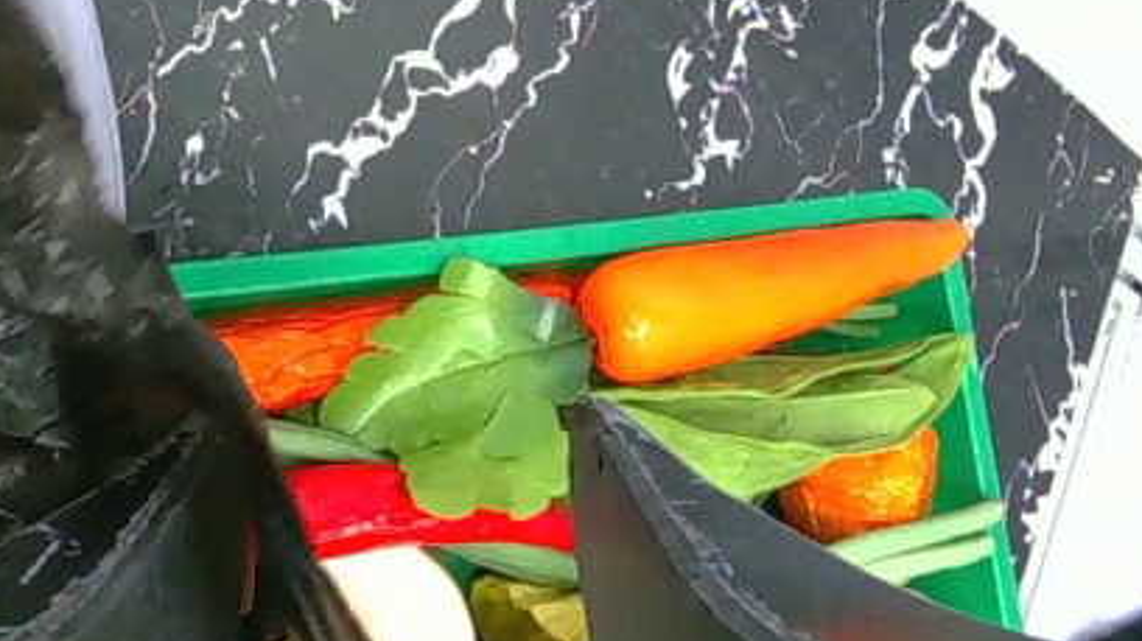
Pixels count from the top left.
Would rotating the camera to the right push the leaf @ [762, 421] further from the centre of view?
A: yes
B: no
B
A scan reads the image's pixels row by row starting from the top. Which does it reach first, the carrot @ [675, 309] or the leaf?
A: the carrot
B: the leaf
A
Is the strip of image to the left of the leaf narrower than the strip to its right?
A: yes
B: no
B
